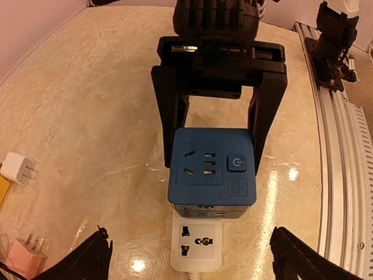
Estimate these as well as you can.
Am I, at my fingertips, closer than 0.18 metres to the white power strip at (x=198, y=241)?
Yes.
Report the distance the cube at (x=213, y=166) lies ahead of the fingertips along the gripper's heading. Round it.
5 centimetres.
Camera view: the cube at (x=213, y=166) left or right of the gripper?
Right.
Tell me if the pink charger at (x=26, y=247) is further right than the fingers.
No.
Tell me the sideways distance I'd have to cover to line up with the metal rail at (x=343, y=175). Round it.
24 centimetres right.
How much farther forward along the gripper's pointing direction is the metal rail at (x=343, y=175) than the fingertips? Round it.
13 centimetres.
